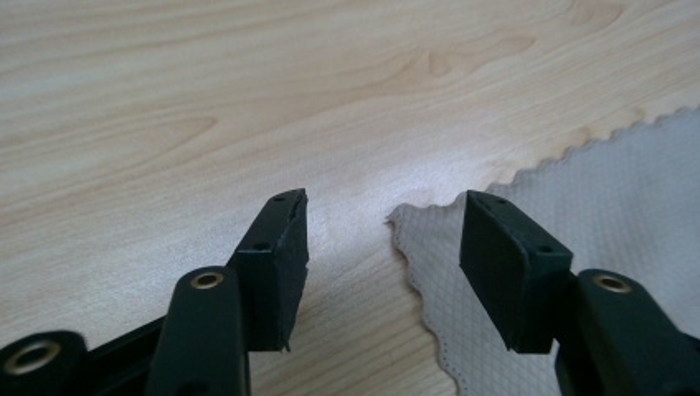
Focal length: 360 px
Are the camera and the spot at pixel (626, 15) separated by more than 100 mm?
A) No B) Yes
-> B
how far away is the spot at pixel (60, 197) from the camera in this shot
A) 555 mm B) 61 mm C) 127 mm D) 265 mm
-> C
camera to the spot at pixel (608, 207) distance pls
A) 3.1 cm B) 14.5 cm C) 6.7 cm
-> B
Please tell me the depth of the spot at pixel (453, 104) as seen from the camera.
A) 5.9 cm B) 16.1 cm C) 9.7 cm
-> B
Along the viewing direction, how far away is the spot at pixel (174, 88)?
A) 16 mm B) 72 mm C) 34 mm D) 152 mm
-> D
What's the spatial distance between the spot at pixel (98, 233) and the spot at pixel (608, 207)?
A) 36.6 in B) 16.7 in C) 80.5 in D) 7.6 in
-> D
